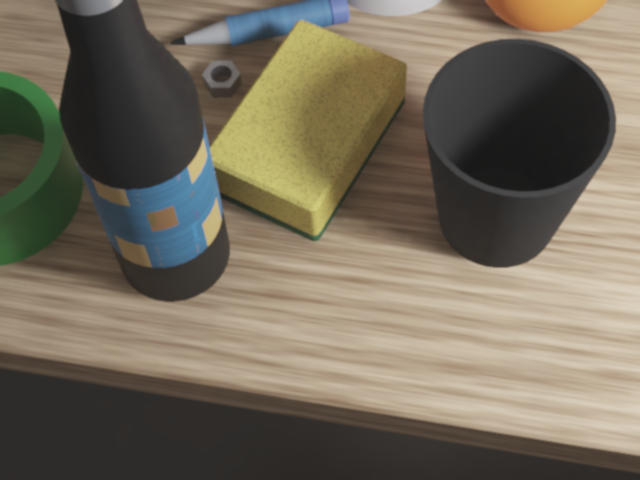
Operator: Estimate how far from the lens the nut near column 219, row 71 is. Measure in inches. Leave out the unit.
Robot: 25.8
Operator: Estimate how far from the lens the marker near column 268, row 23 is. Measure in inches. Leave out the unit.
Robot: 25.8
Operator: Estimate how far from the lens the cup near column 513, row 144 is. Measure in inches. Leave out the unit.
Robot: 23.6
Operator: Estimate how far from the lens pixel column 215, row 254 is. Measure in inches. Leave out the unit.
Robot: 22.6
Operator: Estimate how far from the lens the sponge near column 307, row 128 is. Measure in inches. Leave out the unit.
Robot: 23.5
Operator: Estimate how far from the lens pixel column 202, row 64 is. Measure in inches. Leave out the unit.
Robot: 26.1
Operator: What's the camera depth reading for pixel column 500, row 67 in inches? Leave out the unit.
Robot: 21.9
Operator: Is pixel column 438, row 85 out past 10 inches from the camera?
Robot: yes
